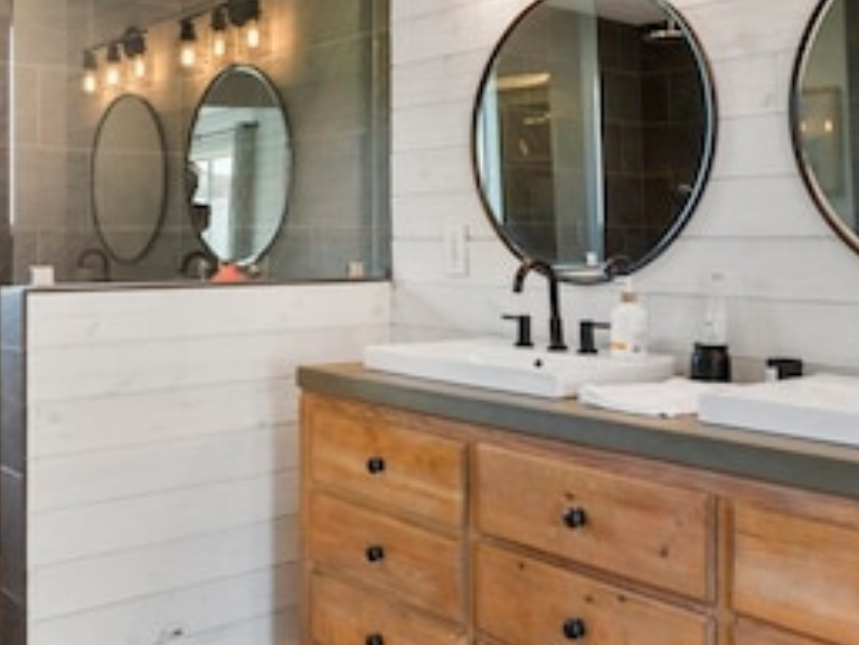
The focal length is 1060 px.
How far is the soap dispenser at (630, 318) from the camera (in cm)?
239.6
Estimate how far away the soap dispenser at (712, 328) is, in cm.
230.1
